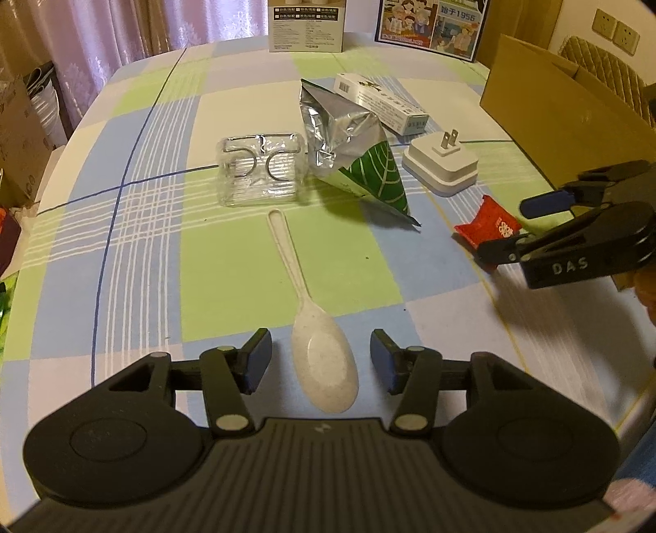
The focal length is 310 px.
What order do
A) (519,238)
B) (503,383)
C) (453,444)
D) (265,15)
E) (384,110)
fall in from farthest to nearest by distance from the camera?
(265,15) → (384,110) → (519,238) → (503,383) → (453,444)

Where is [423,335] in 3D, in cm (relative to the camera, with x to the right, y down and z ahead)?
(6.5, 4.7, 18.7)

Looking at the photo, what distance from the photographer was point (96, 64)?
0.876 metres

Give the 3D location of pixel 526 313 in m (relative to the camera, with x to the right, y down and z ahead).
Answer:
(0.155, 0.040, 0.196)

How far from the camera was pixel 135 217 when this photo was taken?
23.2cm

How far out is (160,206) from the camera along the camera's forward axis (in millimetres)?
240

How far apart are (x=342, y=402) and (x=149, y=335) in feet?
0.429

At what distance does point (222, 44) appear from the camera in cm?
48.4

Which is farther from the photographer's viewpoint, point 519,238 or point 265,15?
point 265,15

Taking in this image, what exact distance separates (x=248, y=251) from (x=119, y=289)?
0.348ft

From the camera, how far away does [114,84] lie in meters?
0.398

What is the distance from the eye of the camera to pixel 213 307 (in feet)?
0.630

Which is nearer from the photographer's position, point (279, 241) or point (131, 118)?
point (279, 241)

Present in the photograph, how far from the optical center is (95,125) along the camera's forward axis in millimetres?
320

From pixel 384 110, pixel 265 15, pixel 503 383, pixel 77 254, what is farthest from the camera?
pixel 265 15

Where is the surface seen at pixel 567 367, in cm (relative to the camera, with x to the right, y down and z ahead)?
(18.7, 8.1, 17.0)

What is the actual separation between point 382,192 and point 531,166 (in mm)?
243

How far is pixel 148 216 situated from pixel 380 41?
57.3 centimetres

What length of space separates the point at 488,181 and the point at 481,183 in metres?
0.012

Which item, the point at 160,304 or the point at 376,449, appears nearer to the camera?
the point at 376,449

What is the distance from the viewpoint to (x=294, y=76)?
0.386 meters

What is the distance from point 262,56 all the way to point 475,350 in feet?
1.716

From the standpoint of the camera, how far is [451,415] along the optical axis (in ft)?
0.507
